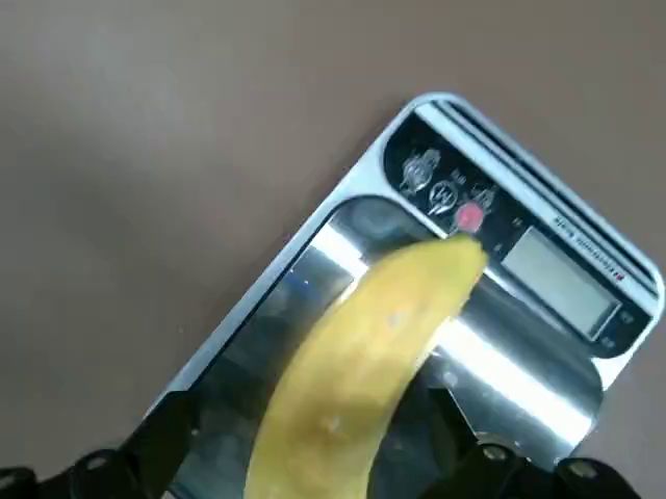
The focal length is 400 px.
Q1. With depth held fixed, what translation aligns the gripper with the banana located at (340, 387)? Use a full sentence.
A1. The alignment correction needed for the banana located at (340, 387) in the gripper's own frame is 0.4 in right and 0.4 in up.

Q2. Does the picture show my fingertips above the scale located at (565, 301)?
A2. No.

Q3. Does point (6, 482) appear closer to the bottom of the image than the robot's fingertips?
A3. Yes.

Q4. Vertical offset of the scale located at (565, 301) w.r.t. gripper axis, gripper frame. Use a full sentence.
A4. The up/down move of the end effector in its own frame that lines it up with the scale located at (565, 301) is 1.2 in up.

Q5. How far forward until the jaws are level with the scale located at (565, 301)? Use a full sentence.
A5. For the fingertips to be even with the scale located at (565, 301), the arm must advance 1.0 in.

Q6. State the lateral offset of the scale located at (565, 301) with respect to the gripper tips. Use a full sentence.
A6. Compared with the fingertips, the scale located at (565, 301) sits off to the side by 4.3 in right.

